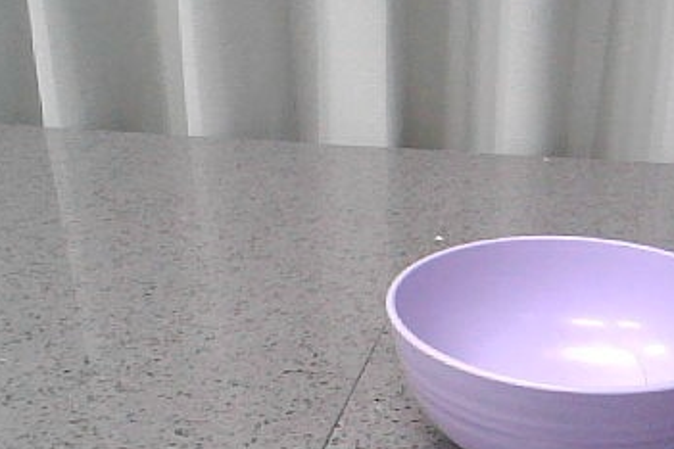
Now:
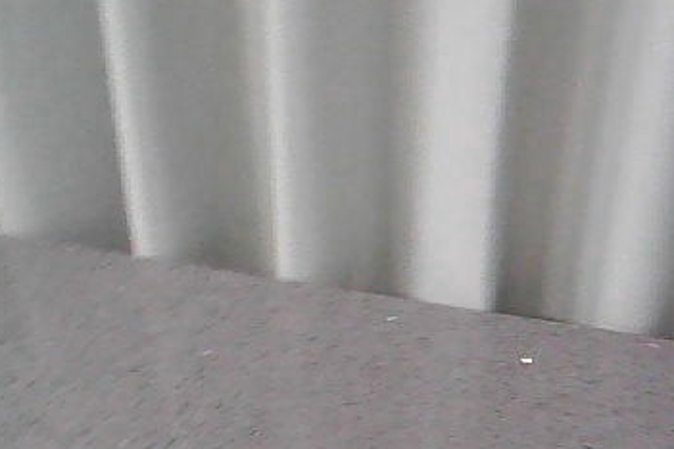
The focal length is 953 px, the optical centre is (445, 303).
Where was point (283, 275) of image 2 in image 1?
[193, 133]
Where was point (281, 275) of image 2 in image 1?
[191, 133]
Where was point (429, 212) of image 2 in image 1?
[330, 59]
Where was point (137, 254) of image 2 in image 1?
[46, 126]
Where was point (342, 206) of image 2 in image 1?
[248, 62]
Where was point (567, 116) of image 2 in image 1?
out of view
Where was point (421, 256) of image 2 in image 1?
[325, 109]
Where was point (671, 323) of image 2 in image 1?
[561, 144]
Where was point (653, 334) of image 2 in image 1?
[547, 155]
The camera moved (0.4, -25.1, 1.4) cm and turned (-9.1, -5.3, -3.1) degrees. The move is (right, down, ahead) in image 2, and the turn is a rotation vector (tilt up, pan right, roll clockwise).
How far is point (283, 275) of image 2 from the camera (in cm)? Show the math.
Match in image 1: (193, 133)
Lens distortion: small
Without the rotation = (193, 133) rotated by (9.1, 5.3, 3.1) degrees = (291, -36)
Shift in y = -36 − 275 = -311 px
Pixels from centre = -36 − 303 = -339 px
Depth = (focal length × move down − pixels from centre × move ahead) / shift = (953 × (-25.1) − (-339) × 1.4) / (-311) = (-23920.3 − (-474.6)) / (-311) = -23445.7 / (-311) = 75.4 cm
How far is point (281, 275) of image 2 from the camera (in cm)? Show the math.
Match in image 1: (191, 133)
Lens distortion: small
Without the rotation = (191, 133) rotated by (9.1, 5.3, 3.1) degrees = (289, -36)
Shift in y = -36 − 275 = -311 px
Pixels from centre = -36 − 303 = -339 px
Depth = (focal length × move down − pixels from centre × move ahead) / shift = (953 × (-25.1) − (-339) × 1.4) / (-311) = (-23920.3 − (-474.6)) / (-311) = -23445.7 / (-311) = 75.4 cm
